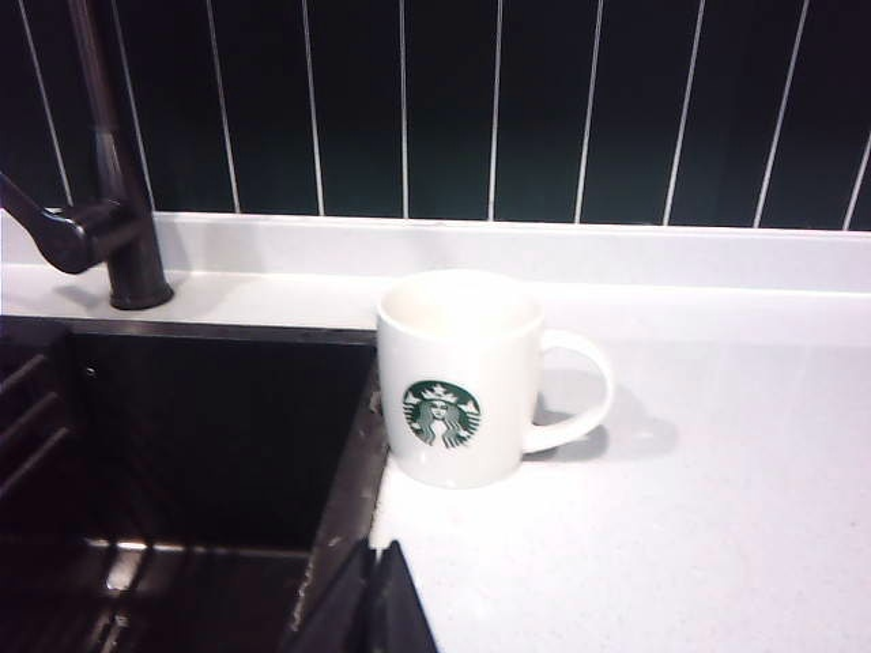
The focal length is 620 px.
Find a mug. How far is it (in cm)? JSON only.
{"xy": [462, 382], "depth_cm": 28.9}
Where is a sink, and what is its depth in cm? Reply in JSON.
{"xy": [206, 450], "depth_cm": 49.5}
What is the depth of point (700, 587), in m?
0.269
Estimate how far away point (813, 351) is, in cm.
46.1
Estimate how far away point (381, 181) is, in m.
0.550
